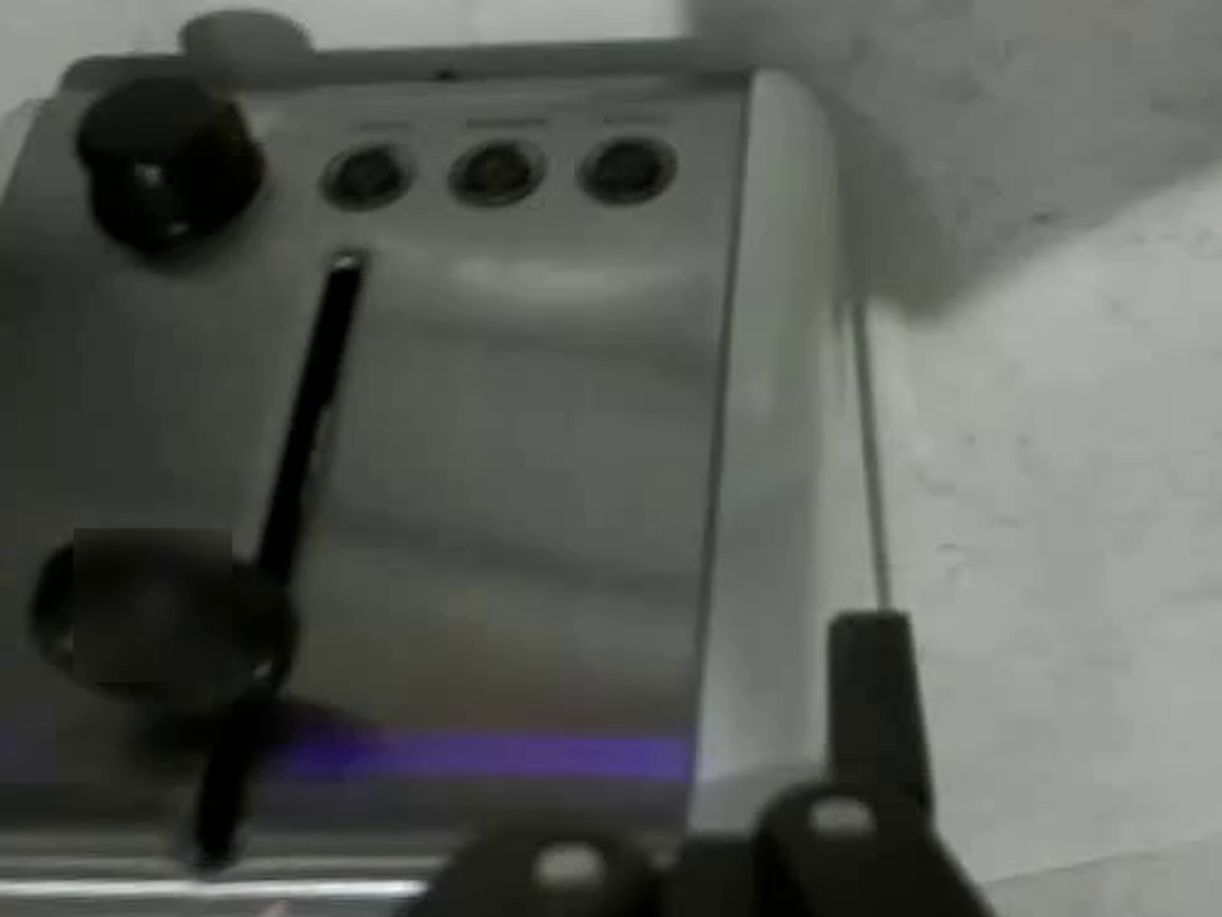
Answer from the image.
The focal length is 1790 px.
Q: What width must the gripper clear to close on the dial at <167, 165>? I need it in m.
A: It measures about 0.028 metres.
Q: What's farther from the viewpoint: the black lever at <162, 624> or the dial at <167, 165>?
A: The dial lies farther out.
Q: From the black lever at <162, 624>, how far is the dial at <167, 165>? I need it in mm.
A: Just about 99 millimetres.
